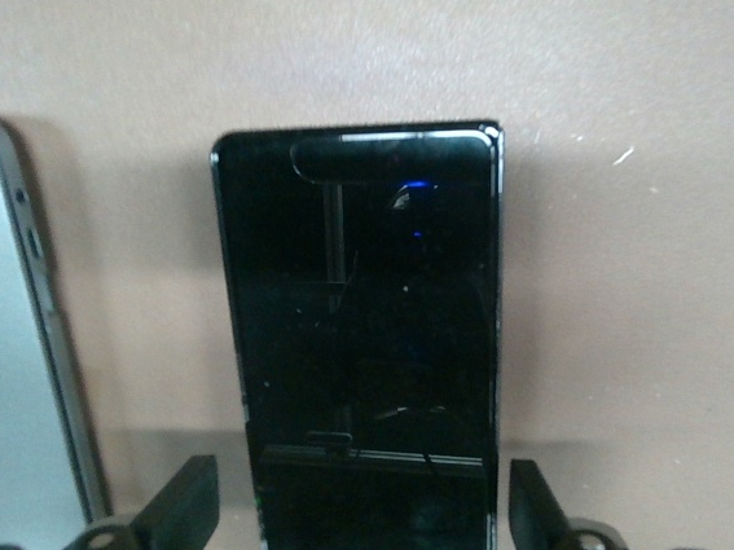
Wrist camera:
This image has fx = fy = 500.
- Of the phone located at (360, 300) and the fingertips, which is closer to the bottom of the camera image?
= the fingertips
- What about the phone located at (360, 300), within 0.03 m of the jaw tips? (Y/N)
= N
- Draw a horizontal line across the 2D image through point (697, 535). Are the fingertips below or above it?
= above
